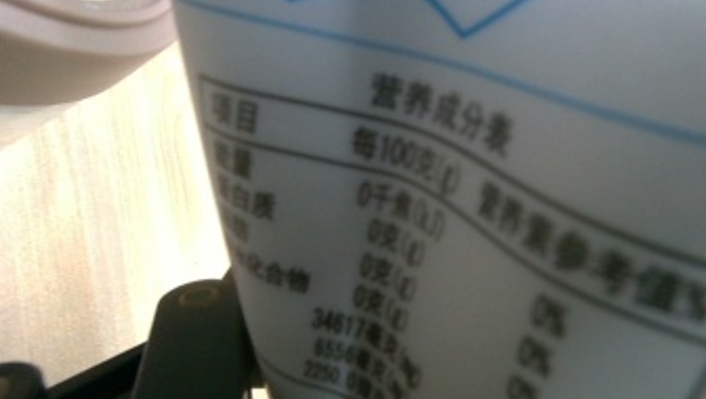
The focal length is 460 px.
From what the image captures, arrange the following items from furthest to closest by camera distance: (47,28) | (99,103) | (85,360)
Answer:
(99,103), (85,360), (47,28)

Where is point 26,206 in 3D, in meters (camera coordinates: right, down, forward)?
(-0.097, 0.002, 0.144)

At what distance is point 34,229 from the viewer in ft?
0.471

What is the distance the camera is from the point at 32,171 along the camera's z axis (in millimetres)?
149

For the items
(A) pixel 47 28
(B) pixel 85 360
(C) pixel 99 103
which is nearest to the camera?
(A) pixel 47 28

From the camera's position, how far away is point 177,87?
22.1 centimetres

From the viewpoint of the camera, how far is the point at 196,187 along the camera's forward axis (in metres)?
0.207

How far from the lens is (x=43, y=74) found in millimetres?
64

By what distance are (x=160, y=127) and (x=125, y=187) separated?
3.8 centimetres

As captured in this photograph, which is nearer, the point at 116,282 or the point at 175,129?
the point at 116,282

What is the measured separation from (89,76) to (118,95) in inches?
5.21

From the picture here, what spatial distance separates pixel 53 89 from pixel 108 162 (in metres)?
0.114

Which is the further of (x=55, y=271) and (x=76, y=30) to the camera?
(x=55, y=271)

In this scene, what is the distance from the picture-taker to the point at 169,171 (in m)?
0.197

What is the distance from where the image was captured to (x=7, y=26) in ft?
0.181

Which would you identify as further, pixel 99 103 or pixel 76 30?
pixel 99 103

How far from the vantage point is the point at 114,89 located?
18.8 centimetres

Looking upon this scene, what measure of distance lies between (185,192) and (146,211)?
0.93 inches

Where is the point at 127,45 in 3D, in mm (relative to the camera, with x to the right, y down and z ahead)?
(-34, -23, 71)

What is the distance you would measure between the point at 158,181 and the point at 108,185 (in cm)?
2.2

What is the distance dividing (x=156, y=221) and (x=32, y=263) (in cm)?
4.7

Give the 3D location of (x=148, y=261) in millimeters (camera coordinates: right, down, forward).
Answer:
(-74, 22, 173)

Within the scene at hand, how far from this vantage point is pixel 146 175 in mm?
186
